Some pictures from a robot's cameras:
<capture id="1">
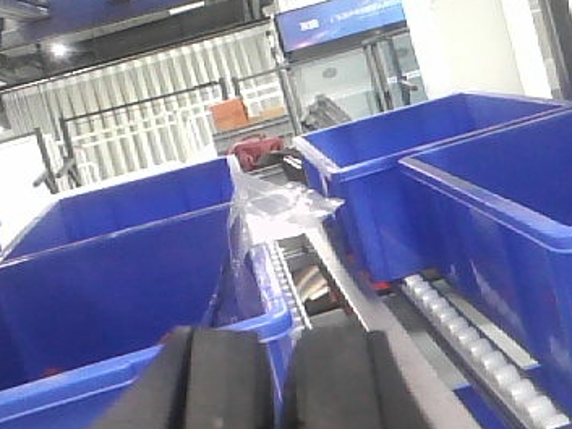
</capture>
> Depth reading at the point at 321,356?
Around 10.7 cm.
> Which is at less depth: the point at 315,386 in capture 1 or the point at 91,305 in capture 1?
The point at 315,386 in capture 1 is closer.
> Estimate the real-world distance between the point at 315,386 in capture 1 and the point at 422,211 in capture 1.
The distance is about 84.0 cm.
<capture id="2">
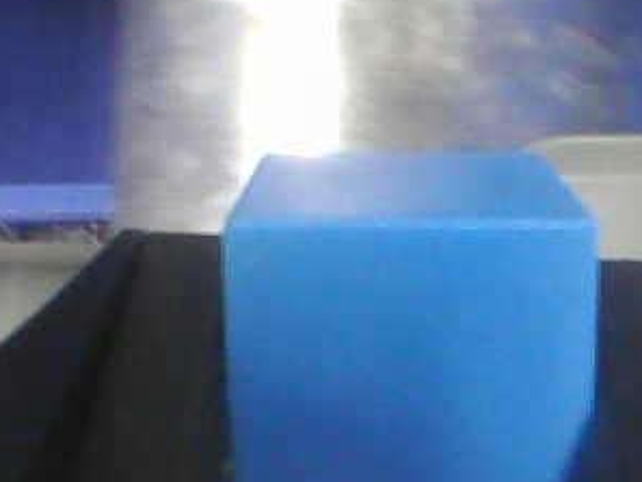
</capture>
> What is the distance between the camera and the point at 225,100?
Close to 39.7 cm.
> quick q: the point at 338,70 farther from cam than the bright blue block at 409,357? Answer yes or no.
yes
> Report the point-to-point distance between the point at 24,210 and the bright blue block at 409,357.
About 72.6 cm, straight-line.
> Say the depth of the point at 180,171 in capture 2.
38.6 cm.
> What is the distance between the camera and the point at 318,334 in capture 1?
Its depth is about 11.3 cm.
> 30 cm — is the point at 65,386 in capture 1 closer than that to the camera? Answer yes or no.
no
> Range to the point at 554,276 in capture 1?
The point at 554,276 in capture 1 sits about 62.7 cm away.
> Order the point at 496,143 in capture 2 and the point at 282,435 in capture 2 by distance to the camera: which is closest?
The point at 282,435 in capture 2 is closest.
